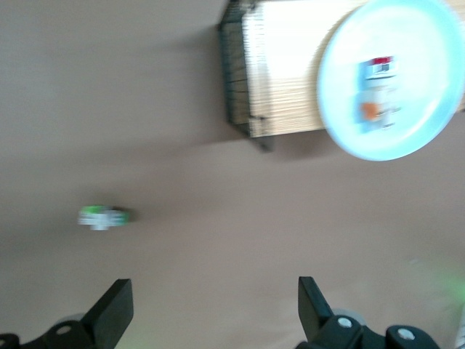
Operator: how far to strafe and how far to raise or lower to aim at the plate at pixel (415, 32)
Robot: 224 millimetres right, 219 millimetres up.
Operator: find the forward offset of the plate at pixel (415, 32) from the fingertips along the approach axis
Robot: 186 millimetres.
